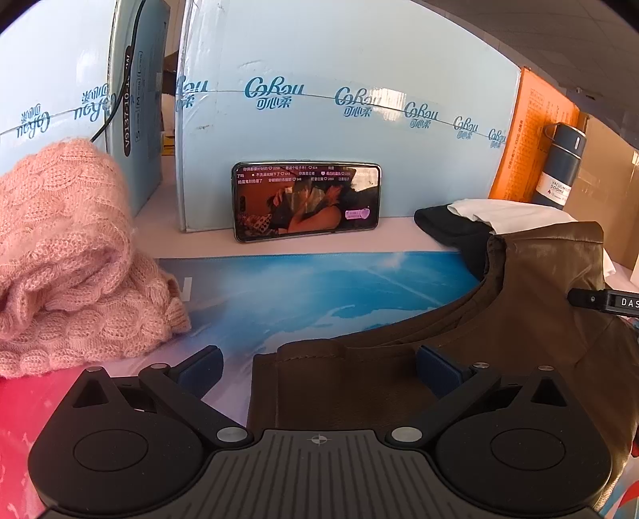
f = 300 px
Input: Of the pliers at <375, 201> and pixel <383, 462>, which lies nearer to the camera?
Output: The camera can't see the pliers from here.
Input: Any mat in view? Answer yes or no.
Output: yes
